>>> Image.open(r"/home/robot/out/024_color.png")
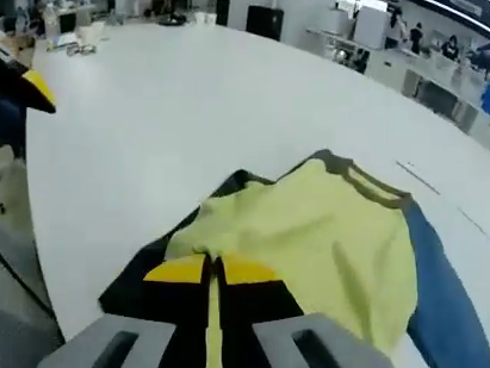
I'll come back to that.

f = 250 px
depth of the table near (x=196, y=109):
19 inches
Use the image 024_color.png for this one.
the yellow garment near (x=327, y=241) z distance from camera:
11 inches
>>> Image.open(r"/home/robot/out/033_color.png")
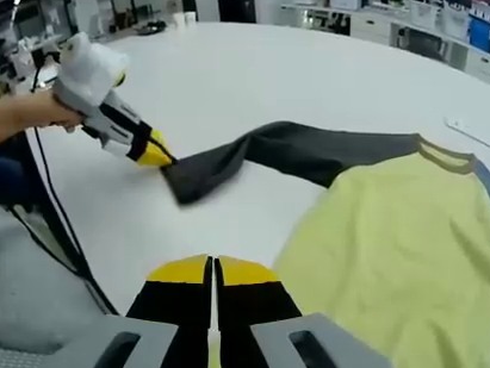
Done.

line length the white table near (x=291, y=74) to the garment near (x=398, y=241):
19 inches
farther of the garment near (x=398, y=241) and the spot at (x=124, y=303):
the garment near (x=398, y=241)
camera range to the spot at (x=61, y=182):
13 inches
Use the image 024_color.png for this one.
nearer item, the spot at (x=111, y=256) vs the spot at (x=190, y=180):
the spot at (x=111, y=256)
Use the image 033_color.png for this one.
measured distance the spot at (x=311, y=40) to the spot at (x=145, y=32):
38 inches
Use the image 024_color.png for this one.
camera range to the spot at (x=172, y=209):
11 inches
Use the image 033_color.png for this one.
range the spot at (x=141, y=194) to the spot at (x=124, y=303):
6 inches
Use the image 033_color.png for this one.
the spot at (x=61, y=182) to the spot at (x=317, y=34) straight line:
43 inches
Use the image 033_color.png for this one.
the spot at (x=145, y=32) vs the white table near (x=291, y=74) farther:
the spot at (x=145, y=32)
